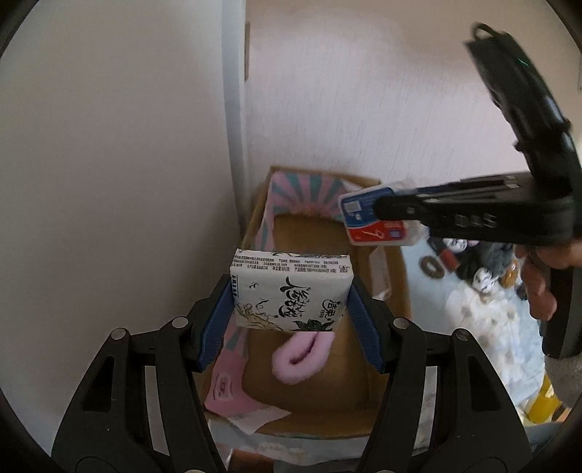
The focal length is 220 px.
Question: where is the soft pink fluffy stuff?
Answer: it's inside the open cardboard box.

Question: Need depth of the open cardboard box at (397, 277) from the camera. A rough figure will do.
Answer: roughly 21 centimeters

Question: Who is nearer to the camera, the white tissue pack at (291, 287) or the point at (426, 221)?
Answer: the white tissue pack at (291, 287)

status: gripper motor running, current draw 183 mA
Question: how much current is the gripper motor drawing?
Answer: 183 mA

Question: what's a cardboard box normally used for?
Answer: storing or carrying things

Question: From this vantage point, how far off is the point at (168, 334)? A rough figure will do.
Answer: roughly 6 centimeters

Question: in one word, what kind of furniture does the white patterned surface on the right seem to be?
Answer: table

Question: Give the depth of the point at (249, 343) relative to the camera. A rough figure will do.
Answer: roughly 23 centimeters

